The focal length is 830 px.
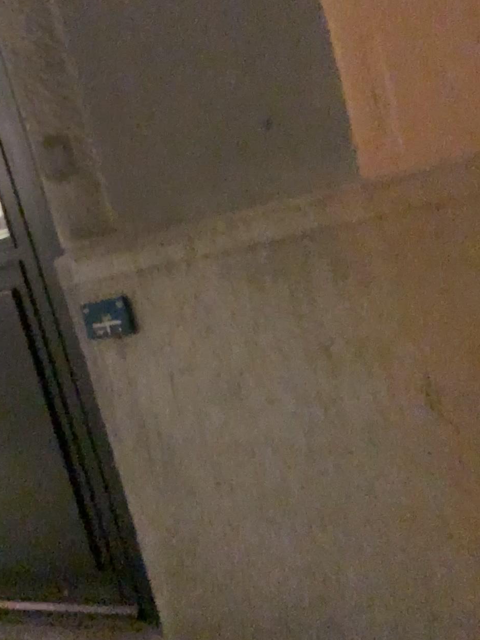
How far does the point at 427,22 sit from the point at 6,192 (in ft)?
2.99

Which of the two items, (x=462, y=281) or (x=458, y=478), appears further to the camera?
(x=458, y=478)

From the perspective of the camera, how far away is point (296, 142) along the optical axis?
1.30 metres

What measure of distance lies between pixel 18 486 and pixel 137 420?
1.52 feet

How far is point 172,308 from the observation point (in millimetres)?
1470

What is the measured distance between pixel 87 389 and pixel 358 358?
60 cm

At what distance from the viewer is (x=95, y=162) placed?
1489mm

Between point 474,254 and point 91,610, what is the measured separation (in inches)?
47.5

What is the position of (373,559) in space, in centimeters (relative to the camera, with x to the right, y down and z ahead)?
(22, 40, 141)

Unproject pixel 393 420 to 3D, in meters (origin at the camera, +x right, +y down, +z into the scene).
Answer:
(0.24, 0.16, 1.32)

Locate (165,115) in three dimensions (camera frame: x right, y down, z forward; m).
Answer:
(-0.13, -0.35, 1.40)

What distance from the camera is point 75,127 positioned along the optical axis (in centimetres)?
149

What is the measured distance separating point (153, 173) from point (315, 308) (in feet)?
1.24

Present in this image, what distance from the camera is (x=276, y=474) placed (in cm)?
146

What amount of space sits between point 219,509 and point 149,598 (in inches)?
13.4

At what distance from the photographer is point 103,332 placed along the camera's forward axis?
1.56 metres

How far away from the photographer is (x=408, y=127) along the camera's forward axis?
1200mm

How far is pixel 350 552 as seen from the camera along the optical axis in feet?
4.68

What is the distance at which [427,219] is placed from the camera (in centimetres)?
121
